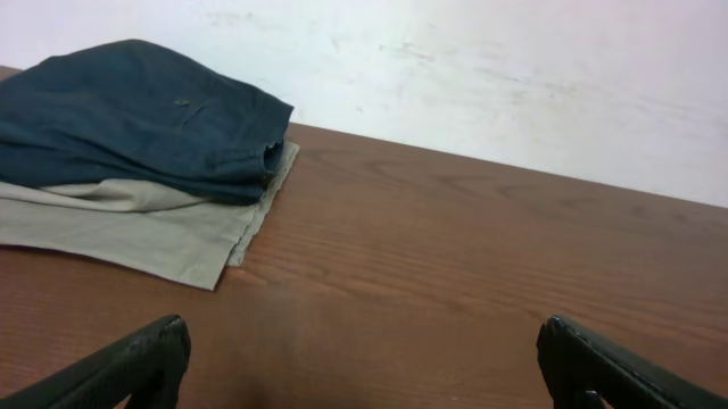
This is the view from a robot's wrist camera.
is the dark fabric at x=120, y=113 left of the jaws Yes.
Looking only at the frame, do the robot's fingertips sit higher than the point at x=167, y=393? Yes.
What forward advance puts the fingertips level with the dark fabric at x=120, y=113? The dark fabric at x=120, y=113: 258 millimeters.
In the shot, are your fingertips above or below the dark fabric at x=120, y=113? In the shot, the fingertips are below the dark fabric at x=120, y=113.
